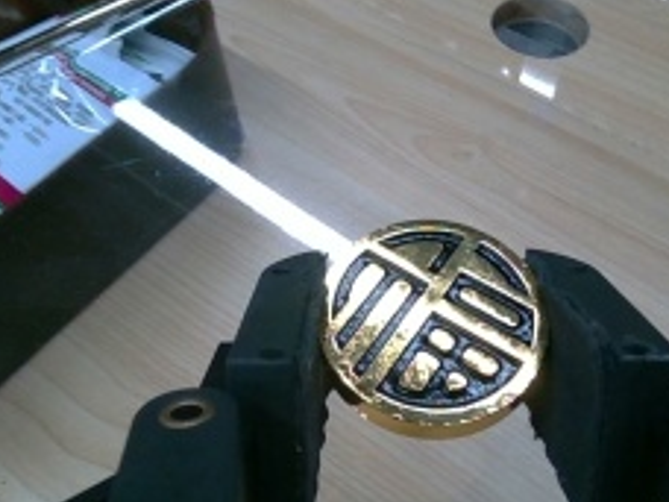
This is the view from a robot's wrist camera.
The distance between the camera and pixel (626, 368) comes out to 6.7 cm.
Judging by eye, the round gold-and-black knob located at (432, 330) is 8.8 cm from the camera.
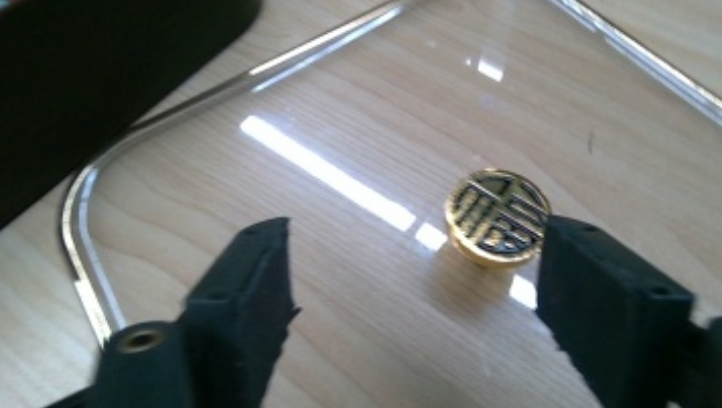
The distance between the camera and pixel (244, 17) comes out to 21.7 cm.
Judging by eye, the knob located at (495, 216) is 13.8 cm from the camera.
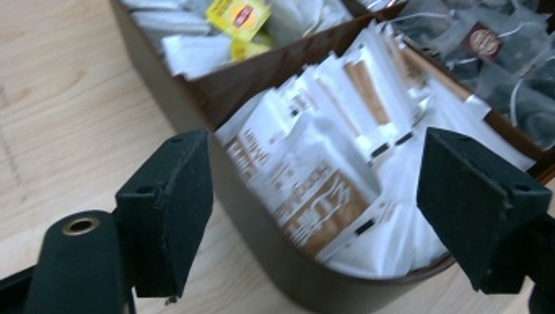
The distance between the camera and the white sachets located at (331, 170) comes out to 14.7 cm.
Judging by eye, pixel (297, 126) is 15.5 cm from the camera.
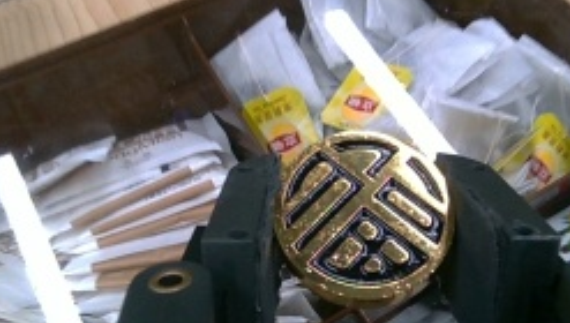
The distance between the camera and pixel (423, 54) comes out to 18.6 cm.
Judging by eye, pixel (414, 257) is 8.6 cm from the camera.
